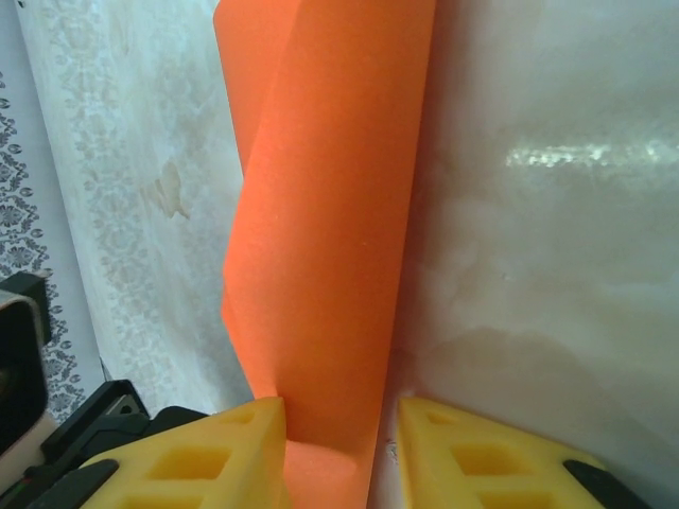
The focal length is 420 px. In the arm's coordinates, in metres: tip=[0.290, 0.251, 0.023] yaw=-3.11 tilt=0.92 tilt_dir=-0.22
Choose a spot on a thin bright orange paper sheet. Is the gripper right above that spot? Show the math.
Thin bright orange paper sheet: pixel (326, 74)
Where the gripper would land: (344, 415)
Error right in the image ≈ 0.004 m
Error up in the image ≈ 0.070 m
Image right, in the arm's axes = (cos(yaw), sin(yaw)) = (cos(-3.11), sin(-3.11)) = (-1.000, -0.032)
Image up, in the arm's axes = (-sin(yaw), cos(yaw)) = (0.032, -1.000)
Move = error right · image right + error up · image up = 0.004 · (-1.000, -0.032) + 0.070 · (0.032, -1.000) = (-0.002, -0.070) m
Target = tip + move = (0.290, 0.251) + (-0.002, -0.070) = (0.288, 0.181) m
Distance to move = √((-0.002)² + (-0.070)²) = 0.070 m
Lined up (within 0.02 m)? 0.070 ≥ 0.02, so no
